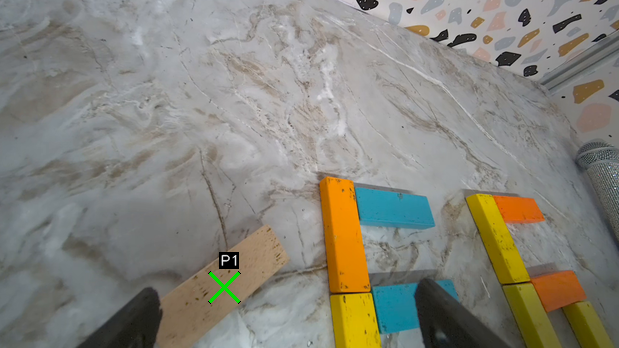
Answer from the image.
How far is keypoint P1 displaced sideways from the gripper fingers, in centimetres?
3.4cm left
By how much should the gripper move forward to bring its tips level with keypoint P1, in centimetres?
approximately 4.1cm
